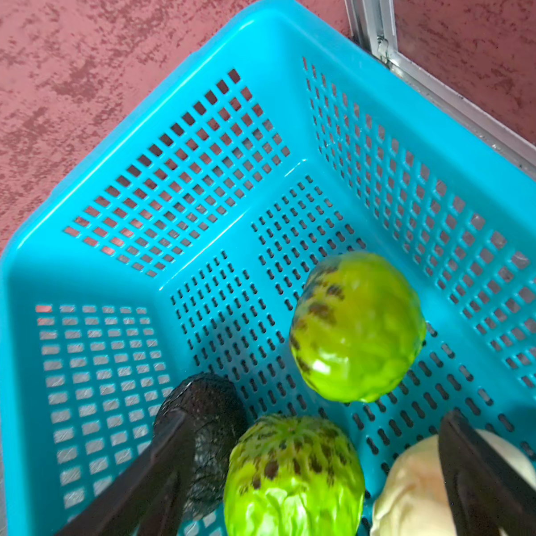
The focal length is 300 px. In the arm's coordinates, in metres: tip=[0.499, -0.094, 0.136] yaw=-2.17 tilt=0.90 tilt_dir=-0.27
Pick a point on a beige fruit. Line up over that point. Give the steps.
Beige fruit: pixel (408, 487)
Spot straight below the gripper: (376, 406)
Offset right in the image ~ 0.022 m
Offset up in the image ~ -0.027 m
Image right, in the arm's axes = (cos(yaw), sin(yaw)) = (cos(-2.17), sin(-2.17)) = (-0.564, -0.826)
Image up, in the arm's axes = (-sin(yaw), cos(yaw)) = (0.826, -0.564)
Move = offset right * image right + offset up * image up = 0.022 * (-0.564, -0.826) + (-0.027) * (0.826, -0.564) = (-0.035, -0.003) m
Goal = tip + move = (0.499, -0.094) + (-0.035, -0.003) = (0.464, -0.097) m
Distance to move = sqrt((-0.035)**2 + (-0.003)**2) = 0.035 m
Lined up before the move (within 0.02 m)? 0.035 >= 0.02, so no
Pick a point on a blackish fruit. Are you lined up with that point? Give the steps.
Blackish fruit: pixel (208, 408)
Spot straight below the gripper: (376, 406)
Offset right in the image ~ -0.093 m
Offset up in the image ~ 0.001 m
Image right, in the arm's axes = (cos(yaw), sin(yaw)) = (cos(-2.17), sin(-2.17)) = (-0.564, -0.826)
Image up, in the arm's axes = (-sin(yaw), cos(yaw)) = (0.826, -0.564)
Move = offset right * image right + offset up * image up = -0.093 * (-0.564, -0.826) + 0.001 * (0.826, -0.564) = (0.053, 0.076) m
Goal = tip + move = (0.499, -0.094) + (0.053, 0.076) = (0.552, -0.018) m
Distance to move = sqrt(0.053**2 + 0.076**2) = 0.093 m
Lined up (within 0.02 m)? 0.093 >= 0.02, so no
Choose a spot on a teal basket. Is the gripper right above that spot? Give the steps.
Teal basket: pixel (167, 185)
Spot straight below the gripper: (376, 406)
Offset right in the image ~ -0.136 m
Offset up in the image ~ 0.147 m
Image right, in the arm's axes = (cos(yaw), sin(yaw)) = (cos(-2.17), sin(-2.17)) = (-0.564, -0.826)
Image up, in the arm's axes = (-sin(yaw), cos(yaw)) = (0.826, -0.564)
Move = offset right * image right + offset up * image up = -0.136 * (-0.564, -0.826) + 0.147 * (0.826, -0.564) = (0.198, 0.029) m
Goal = tip + move = (0.499, -0.094) + (0.198, 0.029) = (0.697, -0.065) m
Distance to move = sqrt(0.198**2 + 0.029**2) = 0.200 m
Lined up (within 0.02 m)? 0.200 >= 0.02, so no
